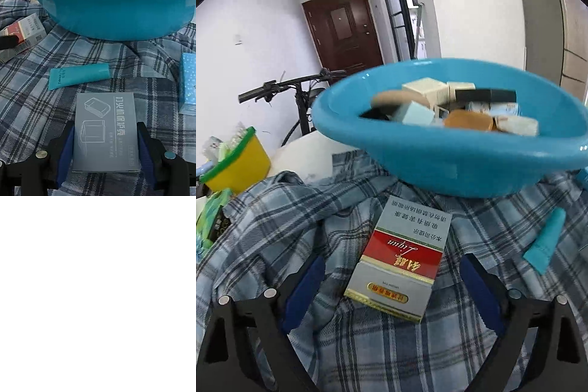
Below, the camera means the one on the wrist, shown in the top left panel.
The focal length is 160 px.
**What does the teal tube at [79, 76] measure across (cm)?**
2.1 cm wide.

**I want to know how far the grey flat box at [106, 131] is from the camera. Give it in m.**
That's 0.108 m.

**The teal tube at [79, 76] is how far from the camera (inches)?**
6.4 in, roughly.

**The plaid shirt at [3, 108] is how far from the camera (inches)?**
Maybe 6.4 in.

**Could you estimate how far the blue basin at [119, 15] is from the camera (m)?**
0.140 m or so.

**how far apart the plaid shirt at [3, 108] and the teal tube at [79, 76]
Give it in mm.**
roughly 105 mm

